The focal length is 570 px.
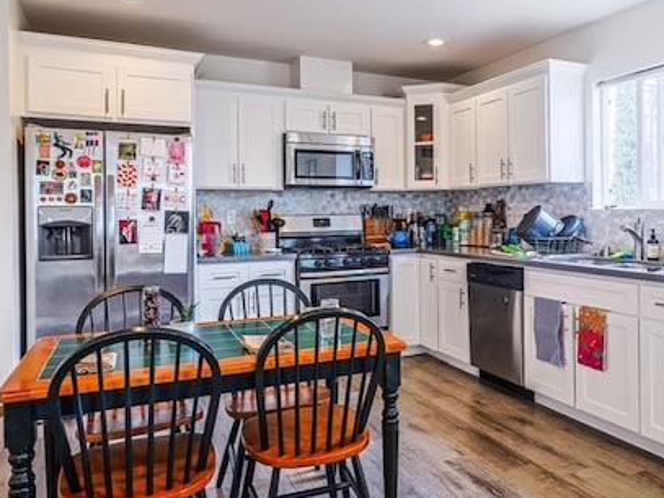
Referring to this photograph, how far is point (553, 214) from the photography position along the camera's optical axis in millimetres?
4252

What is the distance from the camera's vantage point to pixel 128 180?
12.5 feet

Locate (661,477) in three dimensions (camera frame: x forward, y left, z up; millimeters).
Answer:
(2564, -1555, -1080)

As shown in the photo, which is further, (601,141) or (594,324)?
(601,141)

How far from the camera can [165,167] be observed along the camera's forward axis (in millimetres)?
3909

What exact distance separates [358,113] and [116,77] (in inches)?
76.1

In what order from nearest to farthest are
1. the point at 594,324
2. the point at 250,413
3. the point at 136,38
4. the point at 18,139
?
the point at 250,413 → the point at 594,324 → the point at 18,139 → the point at 136,38

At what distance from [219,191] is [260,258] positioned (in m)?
0.84

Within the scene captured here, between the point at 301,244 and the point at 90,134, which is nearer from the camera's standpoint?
the point at 90,134

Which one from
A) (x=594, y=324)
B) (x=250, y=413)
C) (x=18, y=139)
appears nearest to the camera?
(x=250, y=413)

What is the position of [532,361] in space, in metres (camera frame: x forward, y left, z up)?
(3.53, -1.28, -0.72)

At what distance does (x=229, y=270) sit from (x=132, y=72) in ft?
4.95

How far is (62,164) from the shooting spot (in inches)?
145

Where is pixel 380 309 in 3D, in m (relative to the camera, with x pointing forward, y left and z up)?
(4.77, -0.42, -0.50)

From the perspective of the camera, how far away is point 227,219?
489cm

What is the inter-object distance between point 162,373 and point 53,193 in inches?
87.9

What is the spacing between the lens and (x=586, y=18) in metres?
3.71

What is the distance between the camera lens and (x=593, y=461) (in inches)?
109

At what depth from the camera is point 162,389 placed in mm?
1862

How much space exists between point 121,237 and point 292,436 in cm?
224

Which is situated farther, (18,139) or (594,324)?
(18,139)

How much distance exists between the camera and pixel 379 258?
474 cm

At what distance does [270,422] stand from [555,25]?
132 inches
